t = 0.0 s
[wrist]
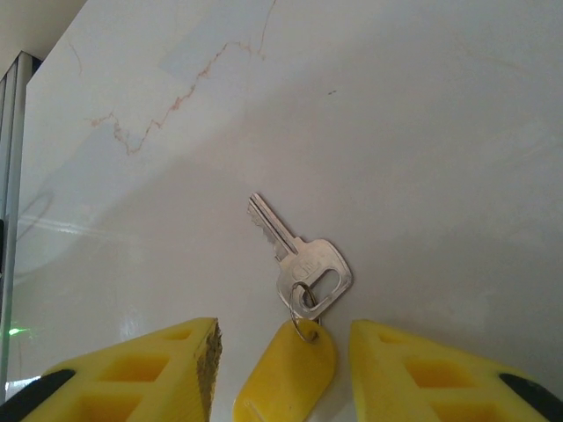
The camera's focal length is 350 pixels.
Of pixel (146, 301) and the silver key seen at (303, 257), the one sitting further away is pixel (146, 301).
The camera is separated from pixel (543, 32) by 9.2 cm.
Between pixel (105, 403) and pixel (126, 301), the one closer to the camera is pixel (105, 403).
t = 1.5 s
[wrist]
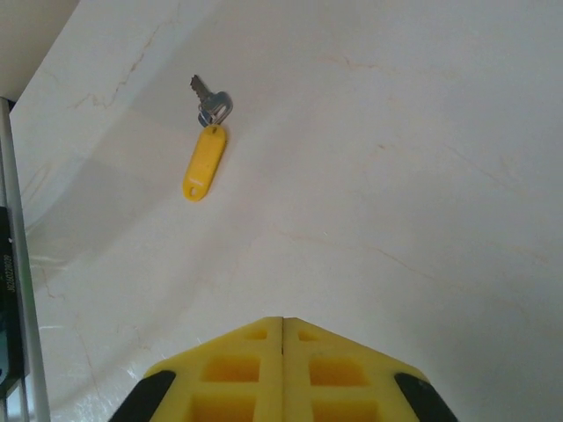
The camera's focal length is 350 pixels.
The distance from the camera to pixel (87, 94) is 33.3 cm.
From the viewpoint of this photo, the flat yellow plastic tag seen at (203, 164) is 20.7 cm away.
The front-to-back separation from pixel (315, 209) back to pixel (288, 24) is 4.0 cm.
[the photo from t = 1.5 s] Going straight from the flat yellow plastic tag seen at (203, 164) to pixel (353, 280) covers 11.3 cm.
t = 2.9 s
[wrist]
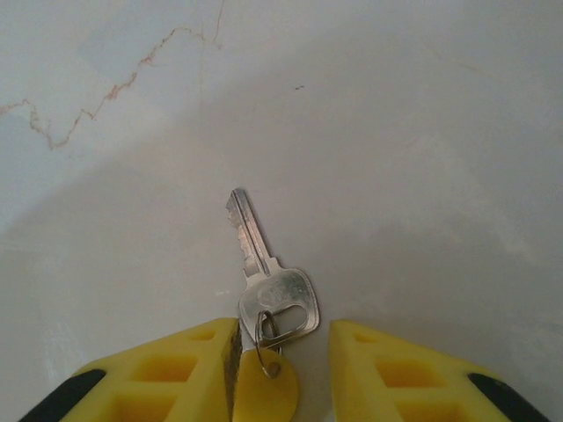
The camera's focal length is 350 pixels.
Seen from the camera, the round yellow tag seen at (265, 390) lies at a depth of 9.8 cm.
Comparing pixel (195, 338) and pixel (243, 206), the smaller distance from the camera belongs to pixel (195, 338).
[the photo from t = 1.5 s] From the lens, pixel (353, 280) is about 14.6 cm away.
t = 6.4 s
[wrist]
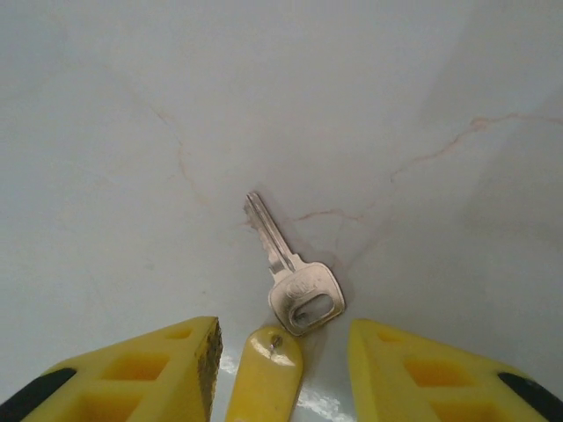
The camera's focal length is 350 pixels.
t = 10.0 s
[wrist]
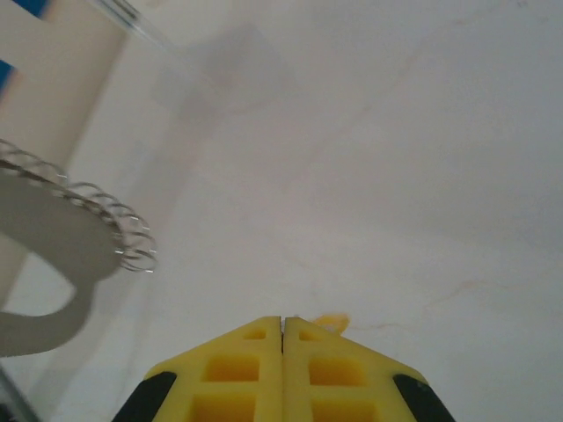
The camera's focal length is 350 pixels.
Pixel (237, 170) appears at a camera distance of 36.9 cm.
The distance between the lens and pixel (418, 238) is 23.7 cm.
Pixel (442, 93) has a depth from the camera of 26.5 cm.
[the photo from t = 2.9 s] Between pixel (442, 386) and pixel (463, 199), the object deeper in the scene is pixel (463, 199).
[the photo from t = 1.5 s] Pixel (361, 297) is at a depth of 14.2 cm.
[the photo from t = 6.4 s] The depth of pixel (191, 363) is 6.8 cm.
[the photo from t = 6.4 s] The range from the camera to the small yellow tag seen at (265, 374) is 11.4 cm.
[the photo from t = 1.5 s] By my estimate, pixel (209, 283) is 18.9 cm from the camera.
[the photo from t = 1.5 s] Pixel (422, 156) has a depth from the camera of 14.3 cm.
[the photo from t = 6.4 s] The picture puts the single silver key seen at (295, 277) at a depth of 12.1 cm.
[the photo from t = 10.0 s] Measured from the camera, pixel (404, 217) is 24.8 cm away.
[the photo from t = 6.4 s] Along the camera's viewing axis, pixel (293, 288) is 12.0 cm out.
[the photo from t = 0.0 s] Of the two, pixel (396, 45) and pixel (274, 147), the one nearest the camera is pixel (396, 45).
